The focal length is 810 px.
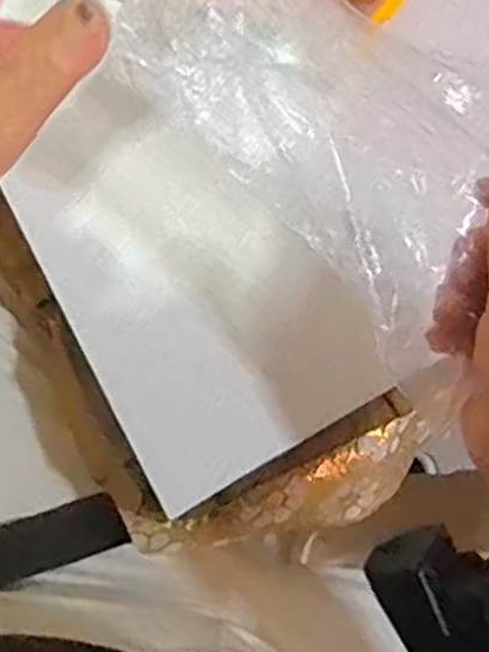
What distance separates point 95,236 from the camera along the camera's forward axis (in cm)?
44.1

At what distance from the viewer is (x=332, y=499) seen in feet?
1.497

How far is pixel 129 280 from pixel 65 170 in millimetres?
73

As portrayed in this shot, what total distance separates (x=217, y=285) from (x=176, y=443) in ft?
0.276

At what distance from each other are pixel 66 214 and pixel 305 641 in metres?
0.272

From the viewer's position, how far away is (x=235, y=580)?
49.0 centimetres

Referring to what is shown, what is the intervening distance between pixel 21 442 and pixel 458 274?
0.271 meters

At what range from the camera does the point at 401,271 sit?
0.329 meters

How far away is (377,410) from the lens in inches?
17.04

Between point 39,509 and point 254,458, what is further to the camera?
point 39,509

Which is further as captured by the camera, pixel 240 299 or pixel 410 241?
pixel 240 299

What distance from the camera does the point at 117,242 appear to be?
0.441 metres

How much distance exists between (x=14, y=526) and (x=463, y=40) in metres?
0.381

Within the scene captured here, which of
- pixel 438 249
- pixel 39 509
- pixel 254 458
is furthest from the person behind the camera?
pixel 39 509

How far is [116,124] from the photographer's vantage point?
44.8cm

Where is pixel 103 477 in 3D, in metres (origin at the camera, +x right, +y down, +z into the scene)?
(-0.072, 0.076, 0.425)

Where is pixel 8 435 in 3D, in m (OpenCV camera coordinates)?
(-0.134, 0.061, 0.473)

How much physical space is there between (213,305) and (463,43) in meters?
0.221

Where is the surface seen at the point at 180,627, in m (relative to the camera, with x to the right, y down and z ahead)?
(-0.032, 0.147, 0.420)

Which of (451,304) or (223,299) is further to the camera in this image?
(223,299)

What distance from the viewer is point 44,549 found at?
45.8 centimetres

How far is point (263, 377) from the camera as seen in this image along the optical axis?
418mm

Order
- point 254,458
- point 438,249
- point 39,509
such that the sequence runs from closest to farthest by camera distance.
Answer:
point 438,249, point 254,458, point 39,509
